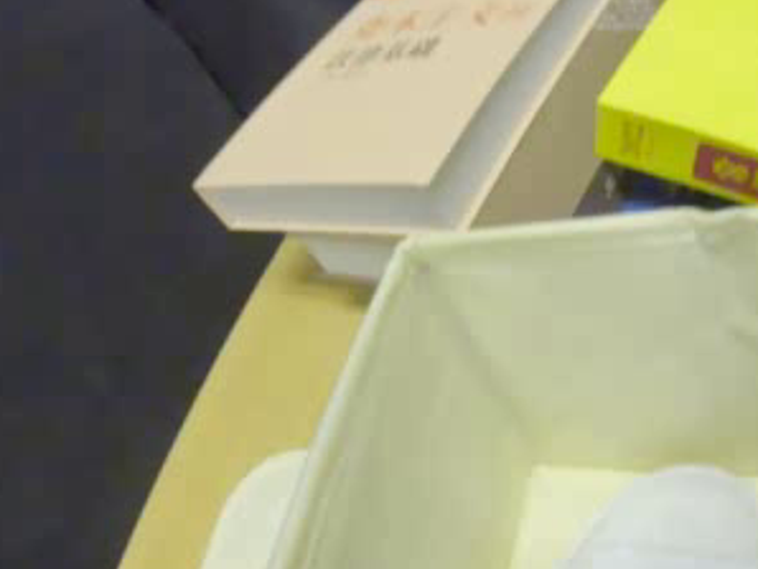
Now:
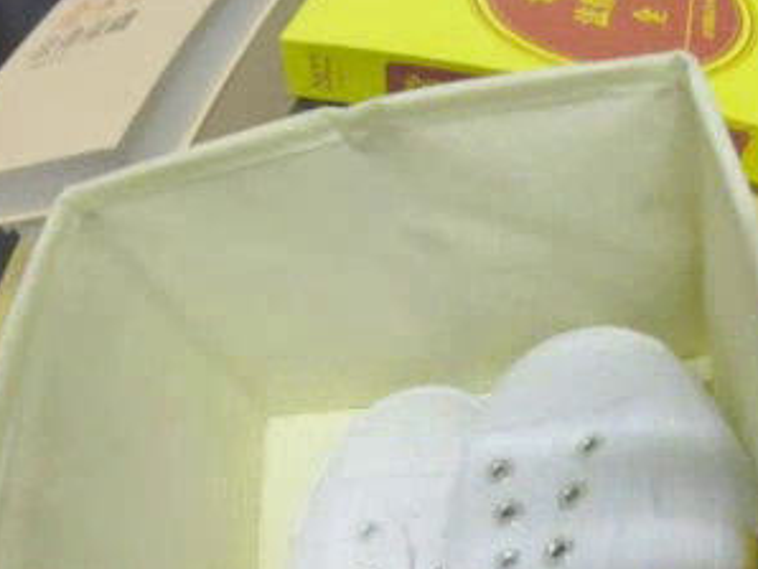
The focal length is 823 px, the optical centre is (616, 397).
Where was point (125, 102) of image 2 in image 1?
[438, 139]
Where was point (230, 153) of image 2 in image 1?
[584, 235]
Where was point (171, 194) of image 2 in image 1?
[513, 260]
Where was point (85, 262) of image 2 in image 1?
[413, 309]
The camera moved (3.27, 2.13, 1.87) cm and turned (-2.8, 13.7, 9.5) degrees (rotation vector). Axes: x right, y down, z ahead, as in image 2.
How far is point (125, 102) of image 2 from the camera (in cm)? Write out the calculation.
Match in image 1: (438, 139)
Lens distortion: too large to triangulate
Depth ~ 28.5 cm
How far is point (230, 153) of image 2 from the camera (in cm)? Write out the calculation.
Match in image 1: (584, 235)
Lens distortion: too large to triangulate
Depth ~ 19.6 cm
